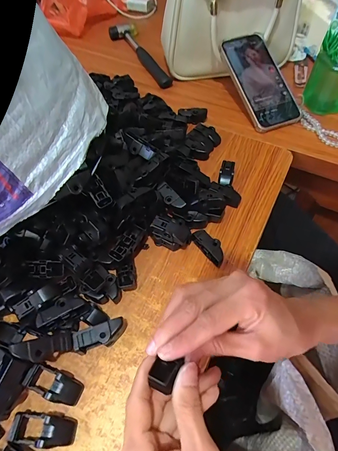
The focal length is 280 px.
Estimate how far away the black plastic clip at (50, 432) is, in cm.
23.9
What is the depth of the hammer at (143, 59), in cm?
58.0
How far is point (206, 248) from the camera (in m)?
0.320
